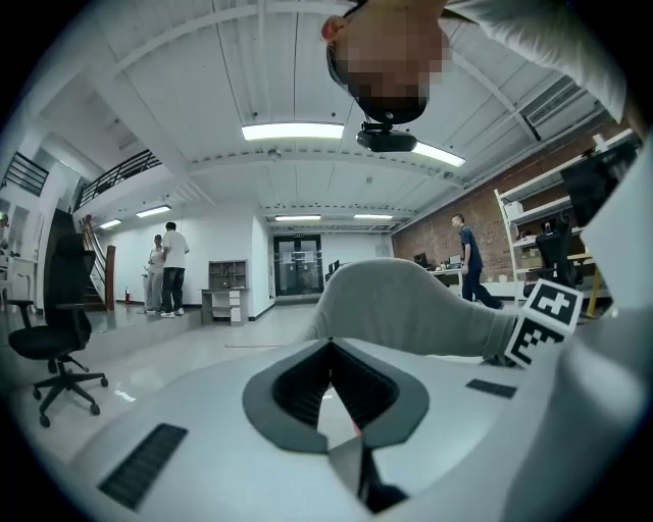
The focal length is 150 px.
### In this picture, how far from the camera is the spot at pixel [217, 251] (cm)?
307.8 cm

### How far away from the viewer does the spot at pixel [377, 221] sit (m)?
4.723 m

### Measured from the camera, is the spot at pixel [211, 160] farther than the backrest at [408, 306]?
yes

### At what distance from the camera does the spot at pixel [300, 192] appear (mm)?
3561 mm

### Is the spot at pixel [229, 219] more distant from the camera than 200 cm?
yes

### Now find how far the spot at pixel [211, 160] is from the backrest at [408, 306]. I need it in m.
3.362 m

